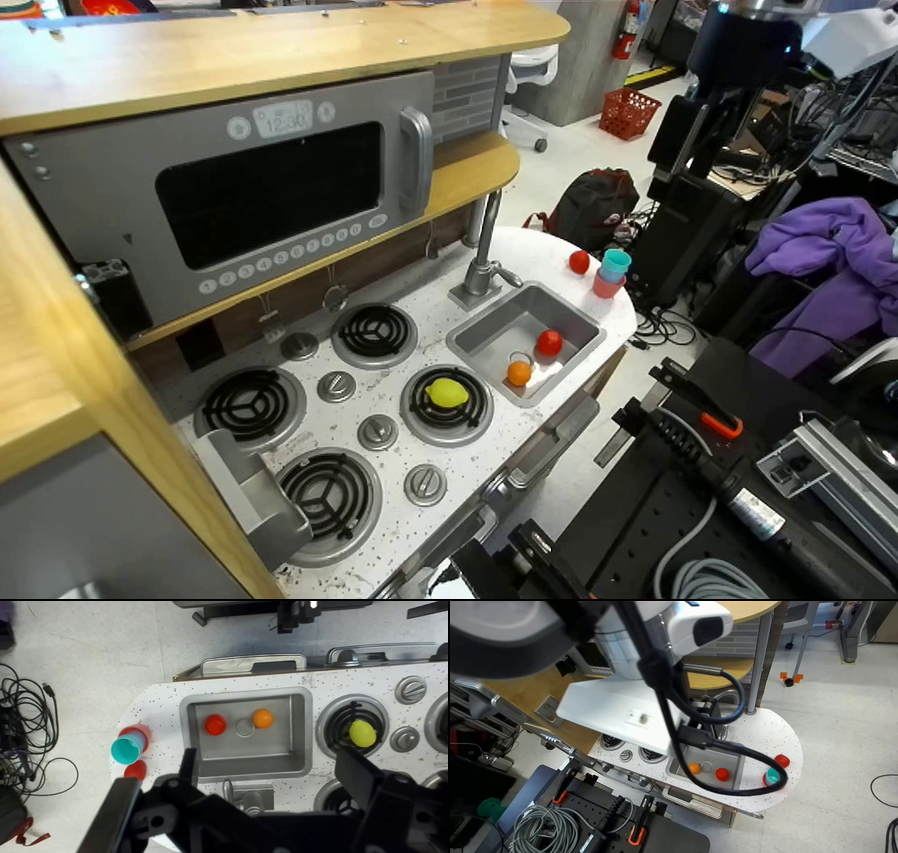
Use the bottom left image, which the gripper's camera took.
the orange ball located at [263, 718], width
(in metres) Number only.
Answer: 0.04
Would a ruler show the red ball located at [215, 724] as wider than 0.03 meters? Write 1 for yes and 0 for no.
Answer: 1
How far is the sink located at [224, 748] from where the picture was taken (metres)? Number only.
Answer: 0.58
Let me know the depth of the red ball located at [215, 724]. (in metres) Number only.
Answer: 0.53
